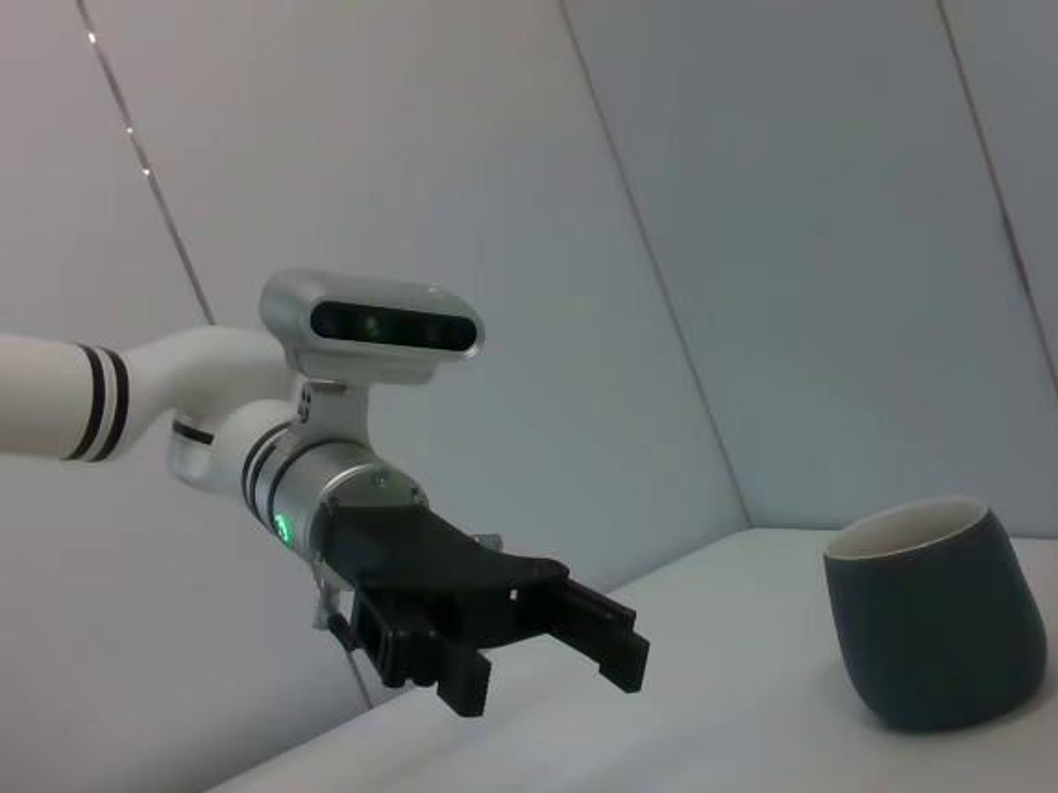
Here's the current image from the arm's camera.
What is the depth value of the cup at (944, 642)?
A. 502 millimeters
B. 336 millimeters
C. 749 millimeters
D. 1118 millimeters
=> A.
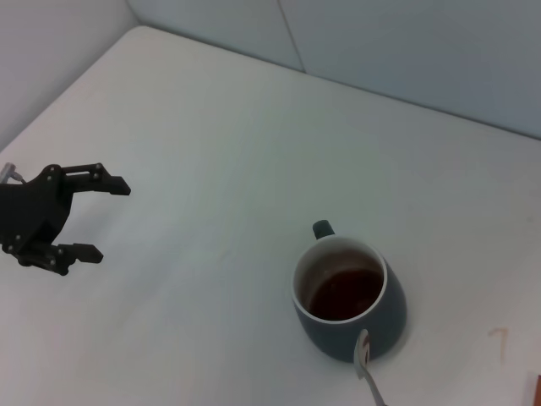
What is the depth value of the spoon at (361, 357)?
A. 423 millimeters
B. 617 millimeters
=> A.
